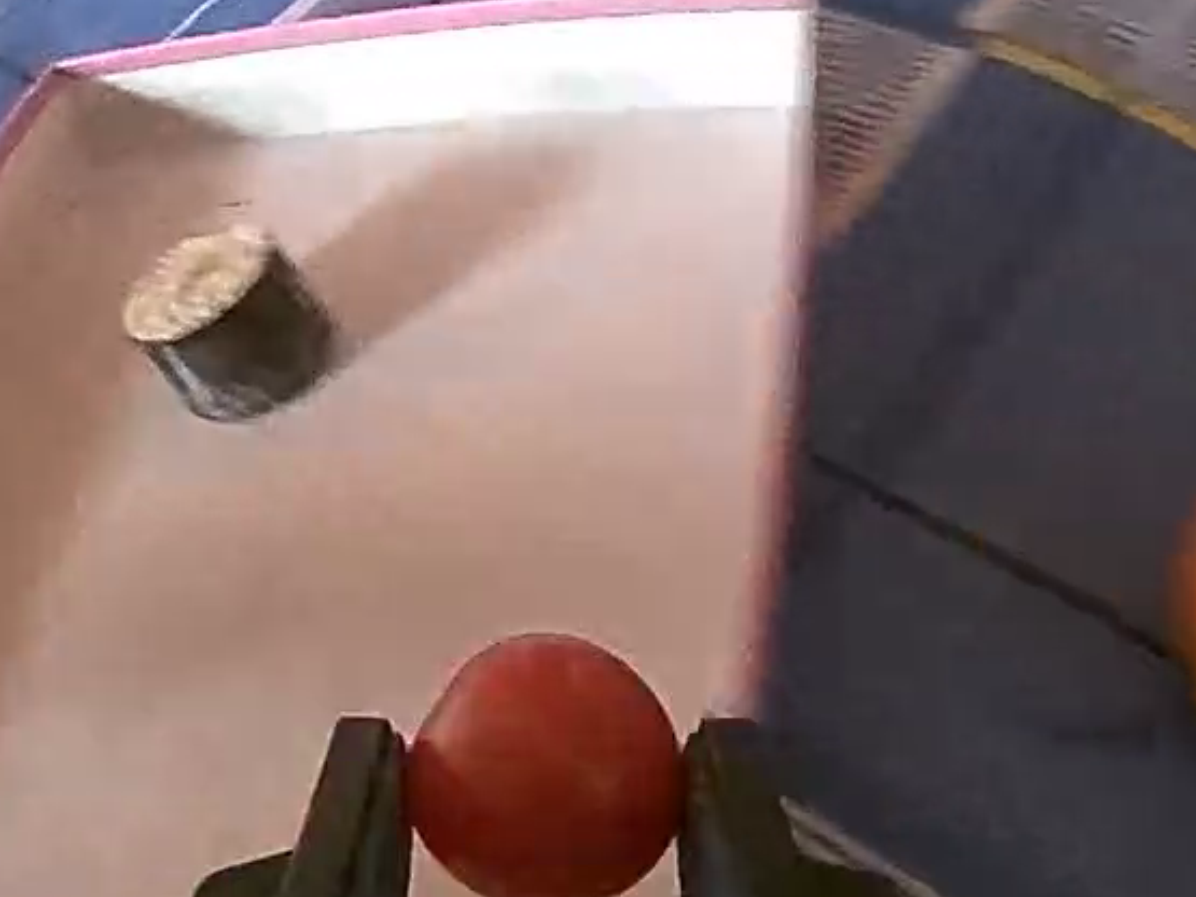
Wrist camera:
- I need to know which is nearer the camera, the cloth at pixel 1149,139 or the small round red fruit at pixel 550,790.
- the small round red fruit
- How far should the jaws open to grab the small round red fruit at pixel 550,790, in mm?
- 24 millimetres
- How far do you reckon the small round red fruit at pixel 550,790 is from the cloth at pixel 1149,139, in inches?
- 7.6 inches
